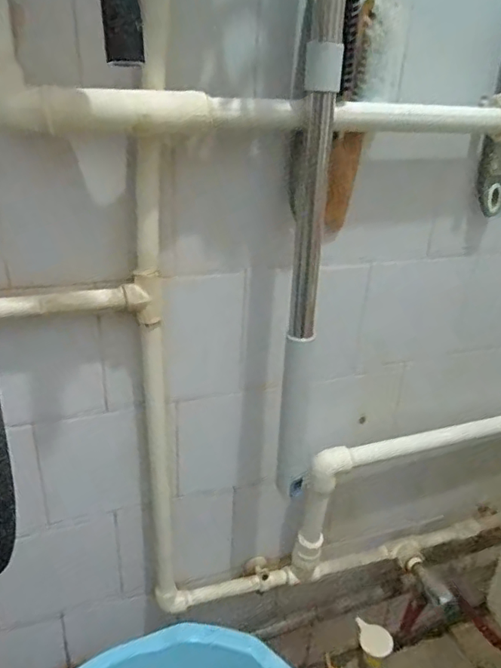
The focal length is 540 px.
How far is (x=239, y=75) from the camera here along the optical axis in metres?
0.471

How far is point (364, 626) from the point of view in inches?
29.65

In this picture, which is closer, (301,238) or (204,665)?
(301,238)

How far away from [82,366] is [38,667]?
45.2cm

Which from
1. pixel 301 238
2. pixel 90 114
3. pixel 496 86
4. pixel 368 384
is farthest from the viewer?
pixel 368 384

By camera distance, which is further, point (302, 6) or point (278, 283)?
point (278, 283)

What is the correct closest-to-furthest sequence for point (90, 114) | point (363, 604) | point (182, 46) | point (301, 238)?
1. point (90, 114)
2. point (182, 46)
3. point (301, 238)
4. point (363, 604)

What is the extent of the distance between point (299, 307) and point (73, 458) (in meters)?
0.303

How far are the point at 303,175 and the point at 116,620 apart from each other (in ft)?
2.098

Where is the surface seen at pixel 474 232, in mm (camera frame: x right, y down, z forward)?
(265, -121, 634)

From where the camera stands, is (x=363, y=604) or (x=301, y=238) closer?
(x=301, y=238)

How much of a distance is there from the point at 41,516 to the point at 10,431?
0.400 ft

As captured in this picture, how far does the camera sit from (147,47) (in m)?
0.430

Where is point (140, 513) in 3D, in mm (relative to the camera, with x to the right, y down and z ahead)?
(-134, 218, 670)

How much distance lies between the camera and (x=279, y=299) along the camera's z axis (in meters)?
0.591

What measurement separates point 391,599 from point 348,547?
98mm

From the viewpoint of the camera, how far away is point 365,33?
18.78 inches

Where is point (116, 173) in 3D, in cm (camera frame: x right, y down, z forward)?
(-11.7, -14.1, 47.4)

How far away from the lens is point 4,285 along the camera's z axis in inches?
19.24

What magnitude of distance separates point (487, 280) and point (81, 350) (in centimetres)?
80.4

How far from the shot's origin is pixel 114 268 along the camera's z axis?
51.6 centimetres

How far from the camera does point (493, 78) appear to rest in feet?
1.843

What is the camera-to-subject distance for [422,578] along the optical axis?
79.3cm
